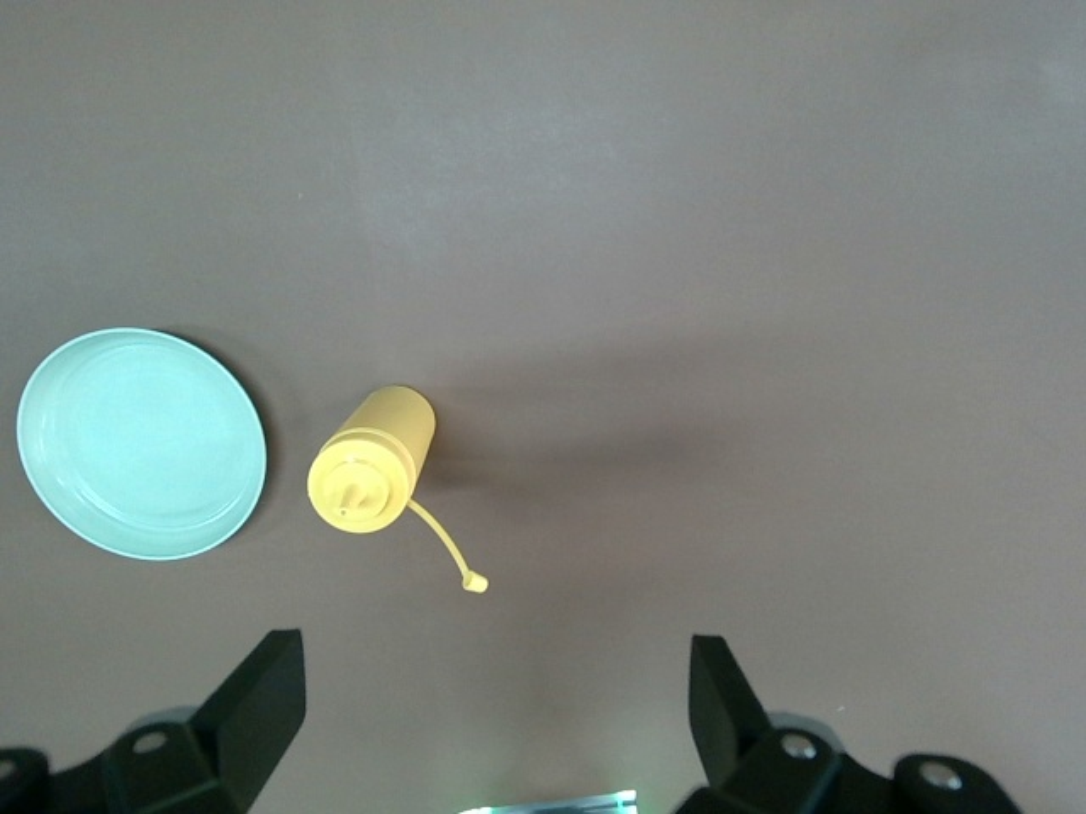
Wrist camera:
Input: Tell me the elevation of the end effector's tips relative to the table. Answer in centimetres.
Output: 40.3
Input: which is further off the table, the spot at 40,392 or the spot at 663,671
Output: spot at 40,392
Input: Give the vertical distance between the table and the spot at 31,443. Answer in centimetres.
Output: 2.3
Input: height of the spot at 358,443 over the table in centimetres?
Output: 16.3
